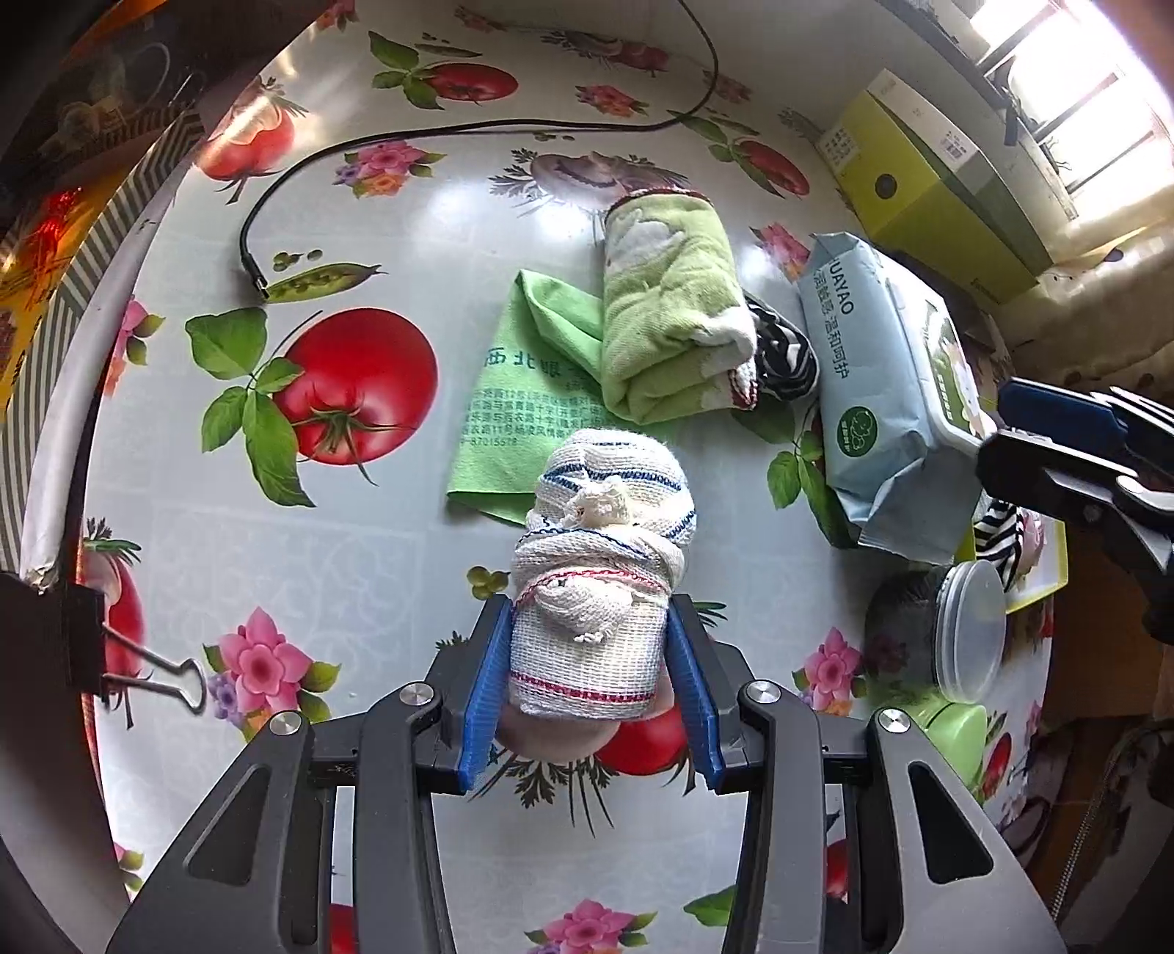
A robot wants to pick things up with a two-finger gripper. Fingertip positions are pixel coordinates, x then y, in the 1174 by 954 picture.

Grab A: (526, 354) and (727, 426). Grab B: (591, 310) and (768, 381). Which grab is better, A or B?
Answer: B

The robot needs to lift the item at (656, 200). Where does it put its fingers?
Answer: [[574, 277], [758, 322]]

